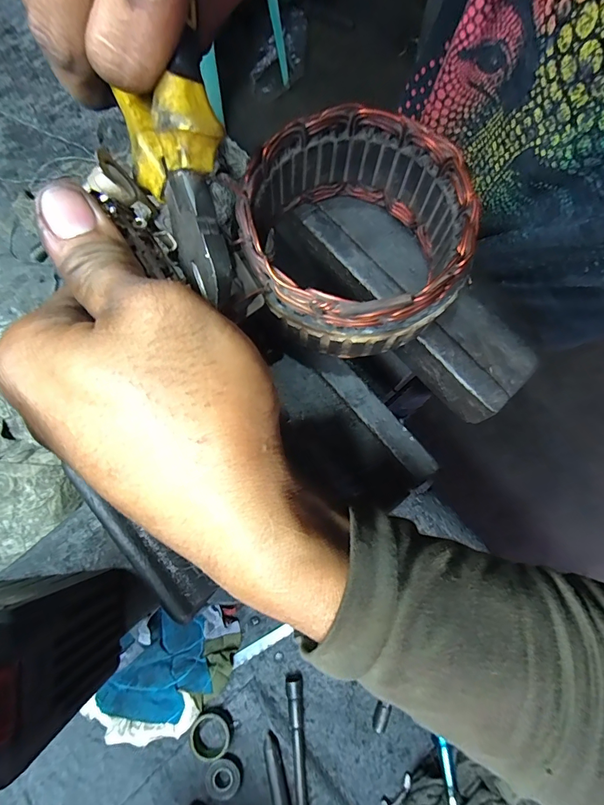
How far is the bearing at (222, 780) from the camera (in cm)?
40.0
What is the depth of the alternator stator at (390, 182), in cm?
20.3
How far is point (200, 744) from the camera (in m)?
0.40
